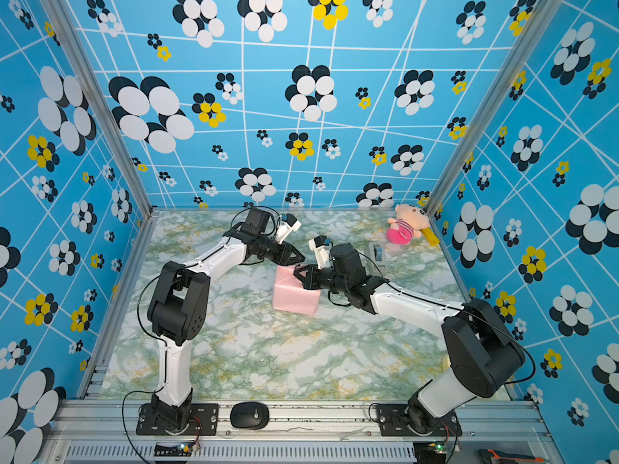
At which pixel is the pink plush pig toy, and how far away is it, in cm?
(409, 221), 109.5 cm
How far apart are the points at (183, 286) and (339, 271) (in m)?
0.368
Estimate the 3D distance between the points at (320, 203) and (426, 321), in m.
0.781
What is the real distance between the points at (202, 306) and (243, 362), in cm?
38.1
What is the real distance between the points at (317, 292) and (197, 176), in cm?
65.2
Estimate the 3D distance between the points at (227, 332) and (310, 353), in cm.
25.6
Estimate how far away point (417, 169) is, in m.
1.121
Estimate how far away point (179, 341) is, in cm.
54.0
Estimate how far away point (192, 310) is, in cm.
52.6
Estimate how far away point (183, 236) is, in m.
1.143
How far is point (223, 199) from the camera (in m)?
1.240
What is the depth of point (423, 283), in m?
1.006
